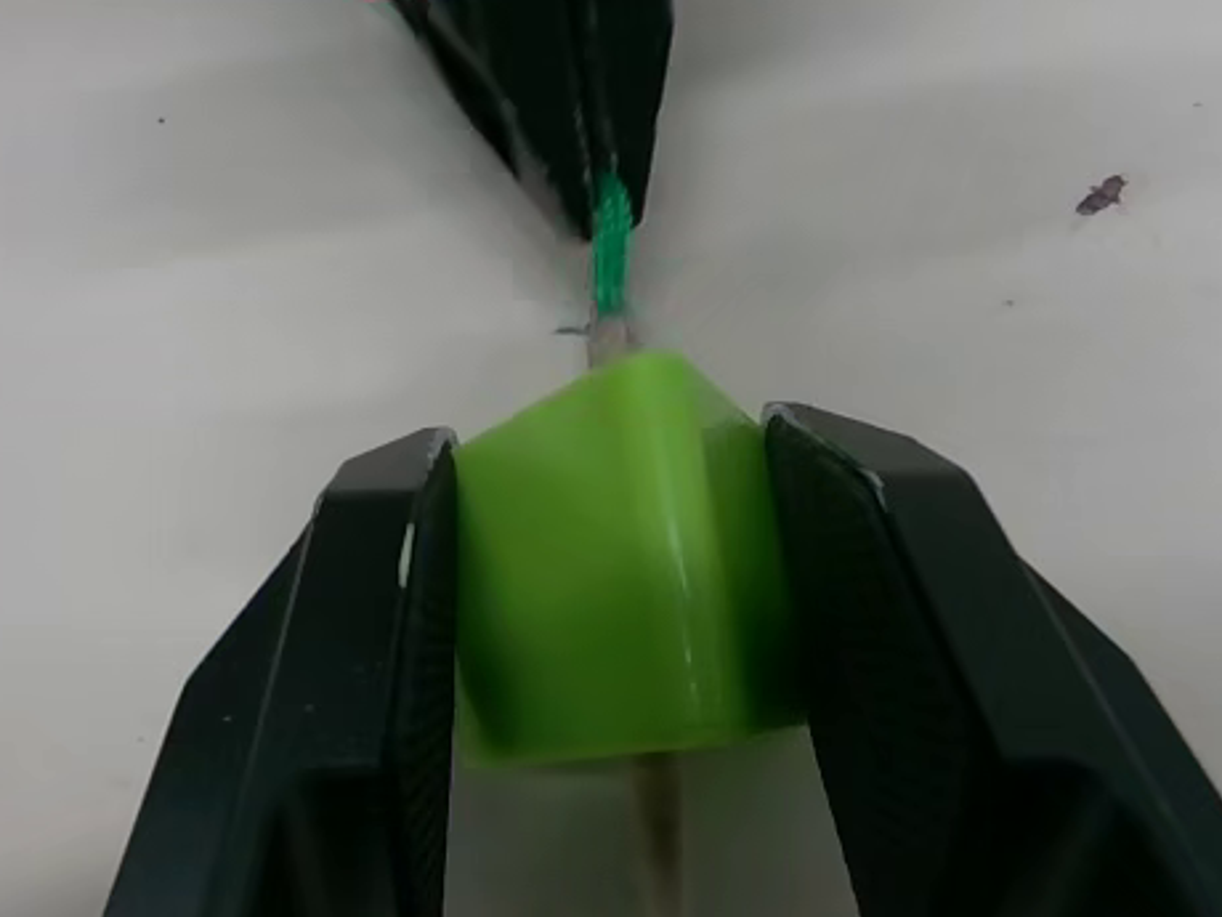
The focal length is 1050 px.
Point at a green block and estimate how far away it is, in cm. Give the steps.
Pixel: (628, 625)
Edges: (599, 371), (634, 752)
Span in the image = √((634 - 599)² + (752 - 371)²) = 383 px
Real span ≈ 2.9 cm
Depth = focal length · real span / span in the image = 1050 · 2.9 / 383 = 8.0 cm
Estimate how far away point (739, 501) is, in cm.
8.4
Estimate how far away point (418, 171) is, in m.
0.116
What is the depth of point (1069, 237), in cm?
11.1
